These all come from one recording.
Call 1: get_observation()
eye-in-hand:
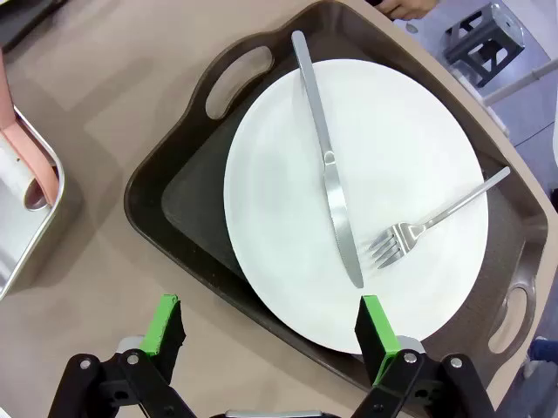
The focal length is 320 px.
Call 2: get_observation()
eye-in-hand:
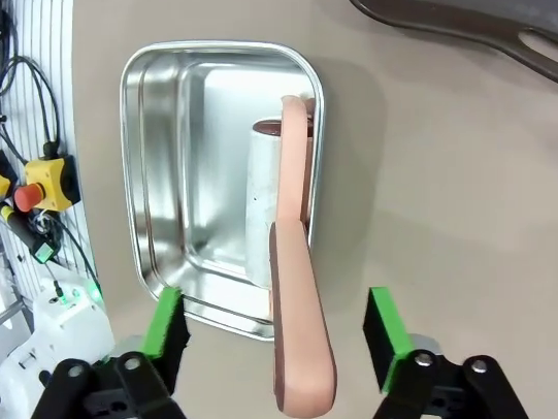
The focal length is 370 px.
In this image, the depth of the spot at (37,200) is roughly 494 millimetres.
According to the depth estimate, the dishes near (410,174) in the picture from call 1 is 273 millimetres from the camera.
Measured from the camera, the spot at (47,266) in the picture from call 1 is 207 millimetres away.
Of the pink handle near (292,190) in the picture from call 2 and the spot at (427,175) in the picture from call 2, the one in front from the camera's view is the pink handle near (292,190) in the picture from call 2.
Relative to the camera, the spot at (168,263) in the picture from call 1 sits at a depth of 230 millimetres.
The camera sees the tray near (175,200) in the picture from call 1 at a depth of 236 millimetres.
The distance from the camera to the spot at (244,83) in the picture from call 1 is 259 millimetres.
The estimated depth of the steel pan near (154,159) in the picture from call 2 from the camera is 252 millimetres.
